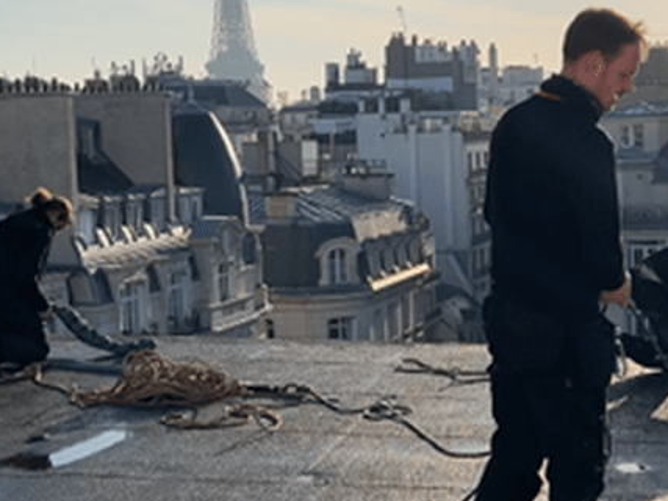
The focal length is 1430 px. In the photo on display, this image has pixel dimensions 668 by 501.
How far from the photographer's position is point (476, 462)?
8.05 metres

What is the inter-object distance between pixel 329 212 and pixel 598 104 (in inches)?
1445

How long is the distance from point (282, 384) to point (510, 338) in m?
5.40

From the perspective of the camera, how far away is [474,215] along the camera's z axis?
2232 inches

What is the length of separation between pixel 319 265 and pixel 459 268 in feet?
49.5

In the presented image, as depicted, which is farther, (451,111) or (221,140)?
(451,111)

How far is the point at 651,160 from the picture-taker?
47.4m

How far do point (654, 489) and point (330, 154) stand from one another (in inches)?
2227

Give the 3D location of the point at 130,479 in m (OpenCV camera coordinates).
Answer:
(-1.12, 1.27, 8.01)

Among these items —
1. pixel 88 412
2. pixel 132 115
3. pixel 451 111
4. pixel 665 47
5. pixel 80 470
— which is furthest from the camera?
pixel 451 111

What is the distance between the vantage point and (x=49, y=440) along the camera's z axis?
912 centimetres

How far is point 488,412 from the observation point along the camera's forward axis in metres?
9.56

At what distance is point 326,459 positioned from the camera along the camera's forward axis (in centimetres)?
832

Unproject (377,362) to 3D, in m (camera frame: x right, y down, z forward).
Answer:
(0.37, 0.94, 11.97)

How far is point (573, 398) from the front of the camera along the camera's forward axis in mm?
5395

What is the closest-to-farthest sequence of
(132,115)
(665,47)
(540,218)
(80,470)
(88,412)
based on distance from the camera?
(540,218)
(80,470)
(88,412)
(132,115)
(665,47)

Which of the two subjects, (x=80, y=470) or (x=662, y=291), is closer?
(x=80, y=470)

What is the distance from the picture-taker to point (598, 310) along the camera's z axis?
5538 millimetres

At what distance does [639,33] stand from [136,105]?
30.0 metres

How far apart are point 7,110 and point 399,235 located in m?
18.2

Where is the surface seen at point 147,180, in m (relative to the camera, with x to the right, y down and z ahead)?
(-4.45, -1.67, 34.85)

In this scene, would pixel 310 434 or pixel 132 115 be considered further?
pixel 132 115

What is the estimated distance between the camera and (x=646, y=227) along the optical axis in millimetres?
45742
